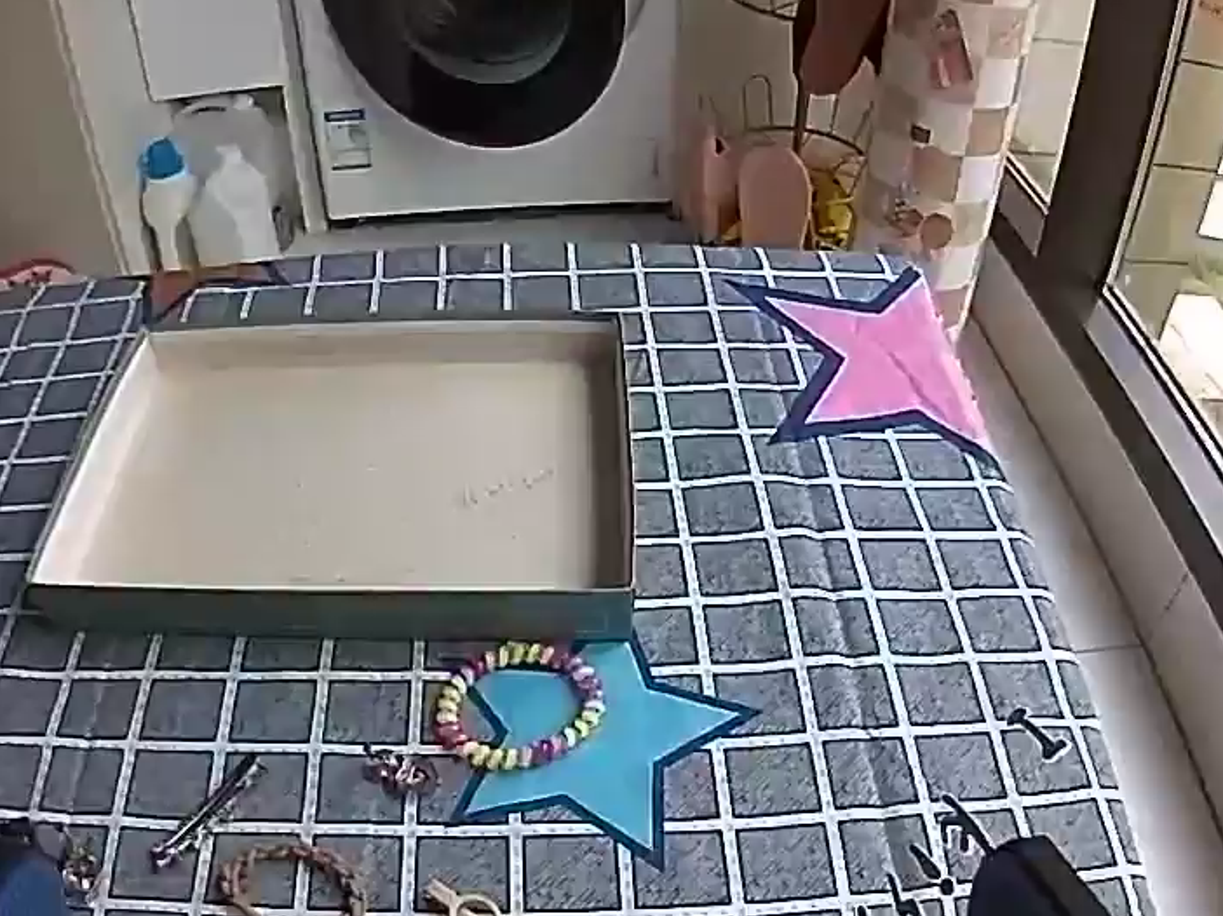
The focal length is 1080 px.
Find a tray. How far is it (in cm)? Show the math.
Pixel: (263, 476)
Opposite edges: (67, 477), (629, 477)
Size in the image = 629 - 67 = 562 px
Physical size: about 30.3 cm
Distance from the camera = focal length * physical size / size in the image = 1080 * 30.3 / 562 = 58.2 cm
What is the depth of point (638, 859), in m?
0.414
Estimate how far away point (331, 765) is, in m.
0.451
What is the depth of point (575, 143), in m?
1.653
